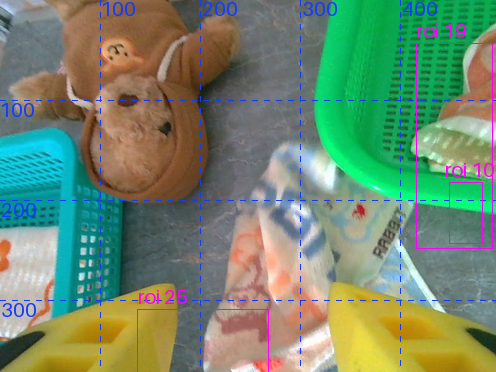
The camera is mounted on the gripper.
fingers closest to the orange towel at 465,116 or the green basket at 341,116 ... the green basket
